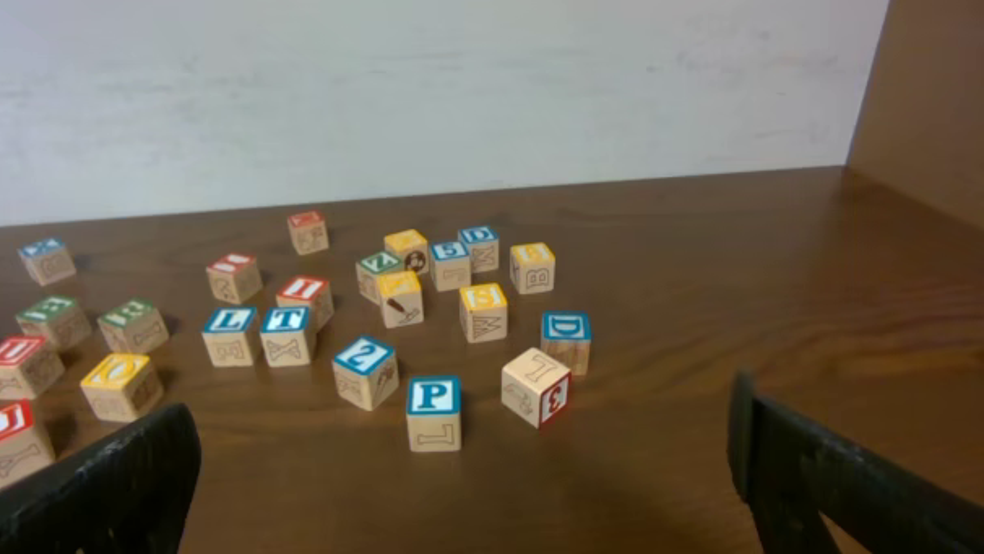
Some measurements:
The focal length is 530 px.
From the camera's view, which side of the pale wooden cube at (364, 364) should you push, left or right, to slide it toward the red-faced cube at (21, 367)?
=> Right
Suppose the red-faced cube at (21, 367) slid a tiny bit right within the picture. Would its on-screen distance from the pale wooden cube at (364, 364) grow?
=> No
